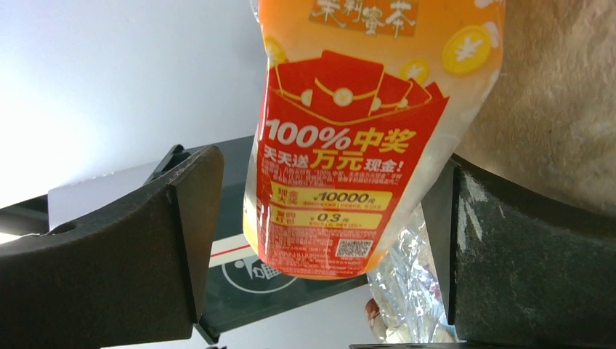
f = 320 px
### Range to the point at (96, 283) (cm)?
~6.5 centimeters

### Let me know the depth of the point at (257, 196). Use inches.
~3.9 inches

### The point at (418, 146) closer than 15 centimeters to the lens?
yes

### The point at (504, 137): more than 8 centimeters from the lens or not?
yes

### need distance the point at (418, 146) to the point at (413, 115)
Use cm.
~1.0 centimeters

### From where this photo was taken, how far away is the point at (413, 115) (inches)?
~3.0 inches

